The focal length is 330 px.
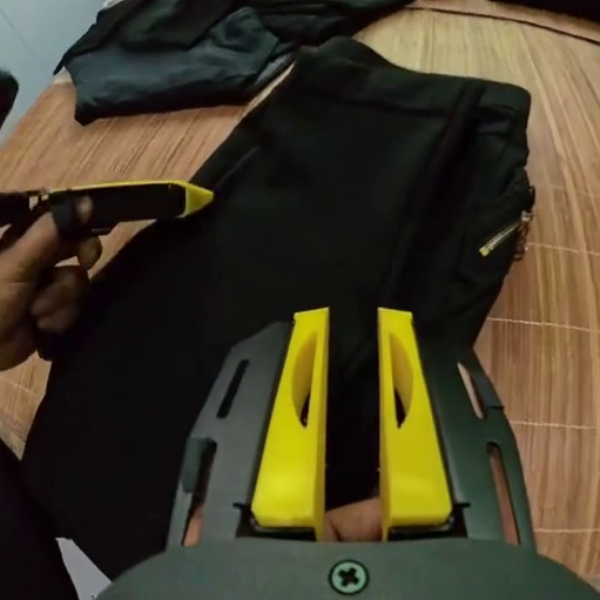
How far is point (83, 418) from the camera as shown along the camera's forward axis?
22.4 cm

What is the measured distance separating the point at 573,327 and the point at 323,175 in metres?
0.211

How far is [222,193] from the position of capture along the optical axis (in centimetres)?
25.1

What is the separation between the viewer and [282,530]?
0.058 meters

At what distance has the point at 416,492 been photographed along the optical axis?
5.8 cm

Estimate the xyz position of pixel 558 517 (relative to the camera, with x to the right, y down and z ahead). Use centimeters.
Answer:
(15.6, 13.4, 13.2)

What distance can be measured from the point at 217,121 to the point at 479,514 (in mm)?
452

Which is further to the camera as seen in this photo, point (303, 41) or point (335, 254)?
point (303, 41)

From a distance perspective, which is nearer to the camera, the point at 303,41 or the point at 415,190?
the point at 415,190

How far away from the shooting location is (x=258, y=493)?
6.3 centimetres

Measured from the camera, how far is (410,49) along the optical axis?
0.365 metres

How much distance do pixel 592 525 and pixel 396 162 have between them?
28.4 centimetres

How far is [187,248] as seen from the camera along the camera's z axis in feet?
0.791

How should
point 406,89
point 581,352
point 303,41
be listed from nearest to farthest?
point 581,352, point 406,89, point 303,41

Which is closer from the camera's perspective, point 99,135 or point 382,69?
point 382,69

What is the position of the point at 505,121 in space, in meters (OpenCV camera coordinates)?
(0.160, -0.152, 0.215)

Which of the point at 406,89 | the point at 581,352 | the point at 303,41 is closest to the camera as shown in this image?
the point at 581,352

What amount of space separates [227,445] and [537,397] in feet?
0.646

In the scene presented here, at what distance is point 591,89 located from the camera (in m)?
0.268

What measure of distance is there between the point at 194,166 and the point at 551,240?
0.363 m

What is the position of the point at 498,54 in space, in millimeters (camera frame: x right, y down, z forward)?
(248, -346, 327)

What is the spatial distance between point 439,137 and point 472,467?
0.231 meters

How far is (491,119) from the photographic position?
21.9cm
